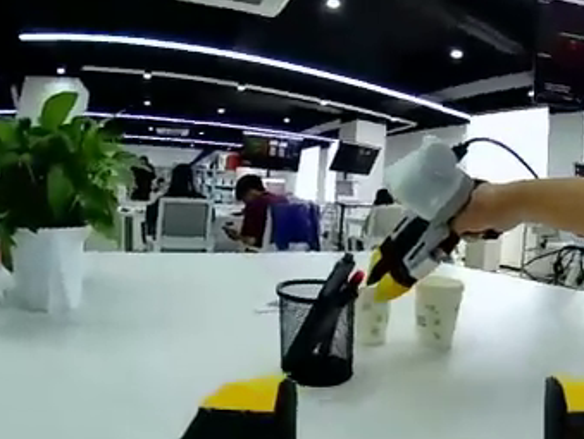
Input: Looking at this photo, what's the depth of the spot at pixel x=409, y=340?
A. 58.9 centimetres
B. 38.1 centimetres
Output: B
Input: Give me the range from the camera to the spot at pixel x=159, y=395.
A. 30.7 centimetres
B. 16.6 centimetres
C. 105.6 centimetres
D. 57.0 centimetres
Output: A
Input: How far into the scene is the spot at pixel x=264, y=358, counting from the camera?
A. 79.3 centimetres
B. 37.5 centimetres
Output: B
Input: Can you measure the spot at pixel x=276, y=321 to the spot at pixel x=266, y=284?
A. 16.9 centimetres
B. 8.2 centimetres
Output: A
Input: Is the spot at pixel x=276, y=321 nearer to the camera than the spot at pixel x=316, y=334, or the other way round?
A. the spot at pixel x=316, y=334
B. the spot at pixel x=276, y=321
Output: A
Input: What's the depth to the spot at pixel x=266, y=284?
A. 138.1 centimetres
B. 30.3 centimetres
C. 64.7 centimetres
D. 14.2 centimetres
Output: C
